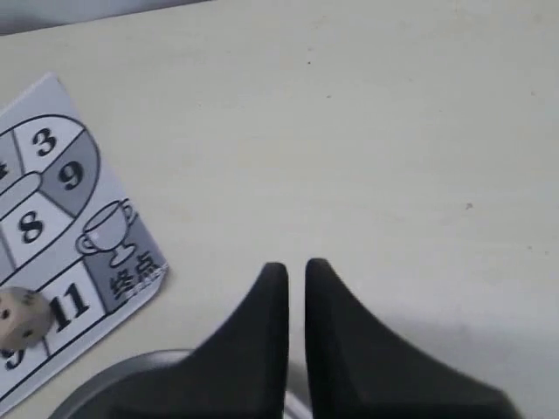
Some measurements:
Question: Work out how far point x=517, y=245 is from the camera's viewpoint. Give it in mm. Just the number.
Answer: 210

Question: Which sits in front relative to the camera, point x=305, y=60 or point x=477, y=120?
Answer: point x=477, y=120

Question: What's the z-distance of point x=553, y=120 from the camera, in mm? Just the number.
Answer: 223

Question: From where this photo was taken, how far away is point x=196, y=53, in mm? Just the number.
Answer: 312

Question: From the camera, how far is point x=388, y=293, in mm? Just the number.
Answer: 220

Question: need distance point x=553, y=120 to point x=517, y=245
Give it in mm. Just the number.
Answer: 69

